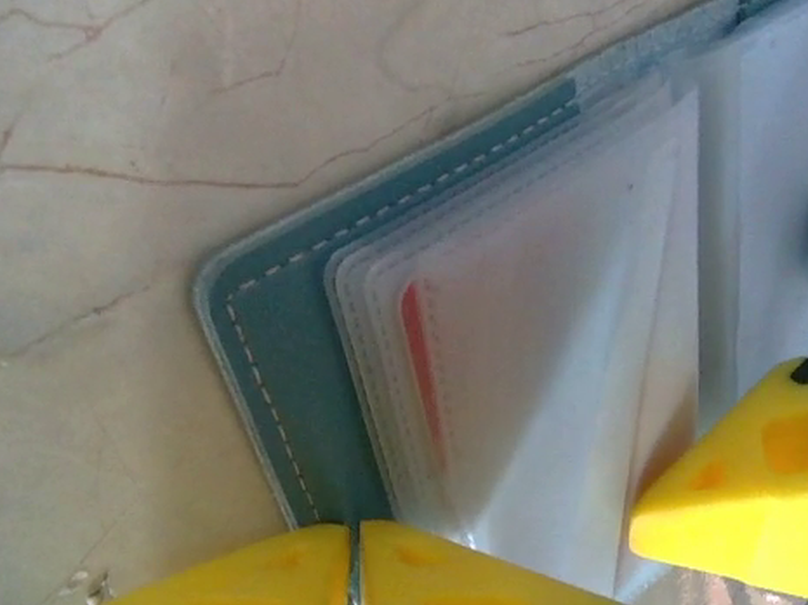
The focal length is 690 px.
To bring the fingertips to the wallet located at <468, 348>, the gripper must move 1.5 cm right, 2.9 cm up and 0.5 cm forward.
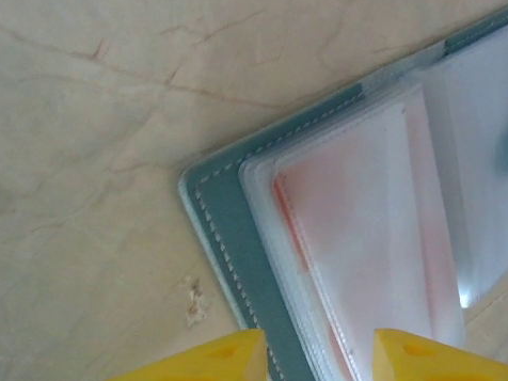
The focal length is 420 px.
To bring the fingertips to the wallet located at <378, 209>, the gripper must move 1.7 cm right, 1.6 cm up and 3.6 cm forward.
